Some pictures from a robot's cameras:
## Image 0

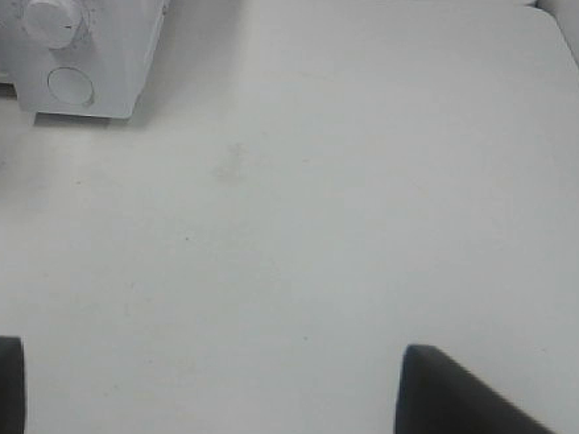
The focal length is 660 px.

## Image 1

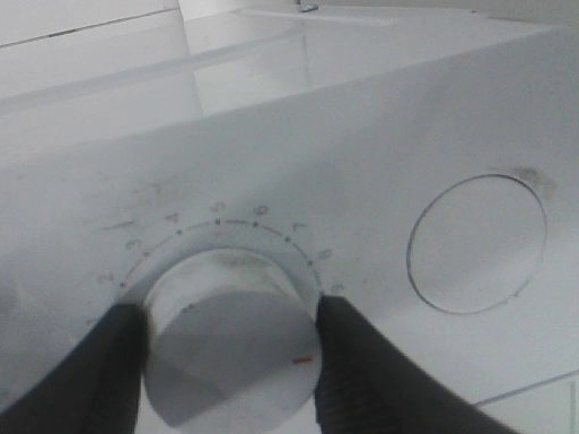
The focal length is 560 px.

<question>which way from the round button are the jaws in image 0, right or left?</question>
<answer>right</answer>
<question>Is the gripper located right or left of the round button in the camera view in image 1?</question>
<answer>left</answer>
